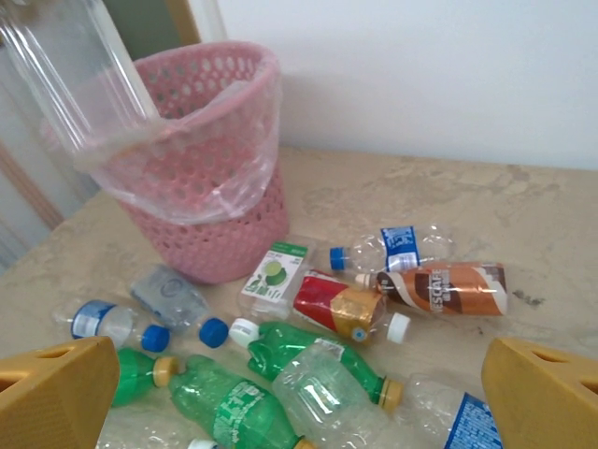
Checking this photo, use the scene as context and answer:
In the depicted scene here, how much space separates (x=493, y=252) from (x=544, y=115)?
0.769 feet

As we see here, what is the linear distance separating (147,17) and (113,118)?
63.4cm

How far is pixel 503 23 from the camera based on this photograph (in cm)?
48.9

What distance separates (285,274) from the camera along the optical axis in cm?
46.3

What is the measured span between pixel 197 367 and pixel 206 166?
0.205 m

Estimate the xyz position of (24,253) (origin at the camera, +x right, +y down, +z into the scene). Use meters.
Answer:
(-0.542, 0.063, 0.726)

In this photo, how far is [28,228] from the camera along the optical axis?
2.376ft

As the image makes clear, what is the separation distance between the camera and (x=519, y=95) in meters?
0.539

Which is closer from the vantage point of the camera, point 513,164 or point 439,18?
point 439,18

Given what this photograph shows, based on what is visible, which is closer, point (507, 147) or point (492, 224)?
point (492, 224)

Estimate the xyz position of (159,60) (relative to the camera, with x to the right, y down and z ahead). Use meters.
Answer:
(-0.196, -0.230, 0.521)

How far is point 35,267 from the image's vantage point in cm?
63.0

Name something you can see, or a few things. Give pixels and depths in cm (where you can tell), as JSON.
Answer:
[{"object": "liner bag", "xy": [224, 140], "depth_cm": 36.2}, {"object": "clear crushed bottle", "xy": [84, 75]}, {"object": "pink lattice bin", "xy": [210, 234], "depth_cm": 44.6}]

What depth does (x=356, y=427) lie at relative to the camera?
11.60 inches

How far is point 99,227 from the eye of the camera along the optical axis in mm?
681

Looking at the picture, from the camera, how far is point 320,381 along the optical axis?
310mm

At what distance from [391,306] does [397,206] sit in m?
0.191

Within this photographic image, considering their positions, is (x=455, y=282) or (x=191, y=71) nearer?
(x=455, y=282)
